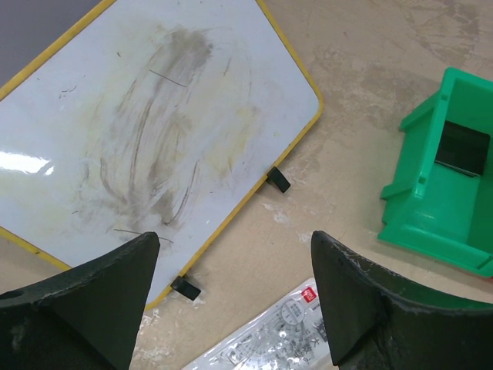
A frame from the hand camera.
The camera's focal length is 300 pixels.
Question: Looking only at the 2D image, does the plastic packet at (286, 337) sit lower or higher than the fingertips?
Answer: lower

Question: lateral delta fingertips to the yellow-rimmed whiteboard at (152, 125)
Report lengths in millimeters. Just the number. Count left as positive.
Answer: 76

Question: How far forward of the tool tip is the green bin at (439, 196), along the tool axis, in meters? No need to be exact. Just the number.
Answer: 0.15

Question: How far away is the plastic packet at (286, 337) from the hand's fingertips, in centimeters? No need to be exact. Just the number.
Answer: 22

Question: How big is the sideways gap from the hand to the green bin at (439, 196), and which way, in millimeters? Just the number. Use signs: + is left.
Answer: -233

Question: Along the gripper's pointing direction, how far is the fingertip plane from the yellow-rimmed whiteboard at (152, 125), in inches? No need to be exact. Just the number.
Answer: 5

